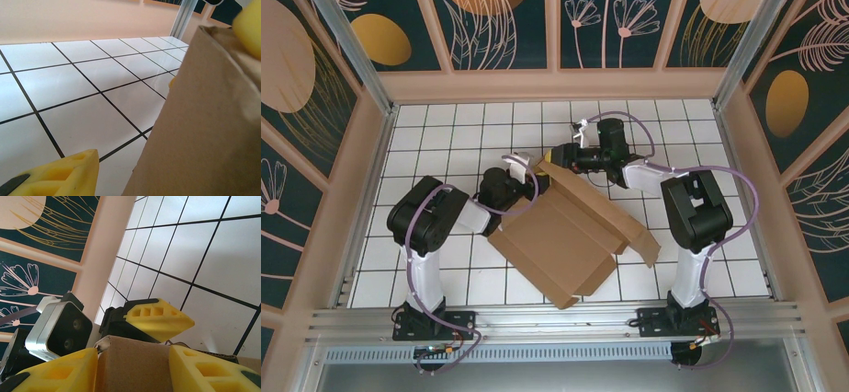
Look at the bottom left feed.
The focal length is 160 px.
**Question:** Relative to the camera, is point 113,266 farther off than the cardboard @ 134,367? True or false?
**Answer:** true

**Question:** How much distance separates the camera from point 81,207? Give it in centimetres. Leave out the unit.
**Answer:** 57.9

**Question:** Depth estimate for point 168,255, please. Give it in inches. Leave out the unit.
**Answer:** 12.6

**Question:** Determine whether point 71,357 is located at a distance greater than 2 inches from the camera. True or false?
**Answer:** true

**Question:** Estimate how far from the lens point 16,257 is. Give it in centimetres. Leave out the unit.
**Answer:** 56.0

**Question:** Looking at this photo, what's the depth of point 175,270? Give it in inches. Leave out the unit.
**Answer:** 11.6

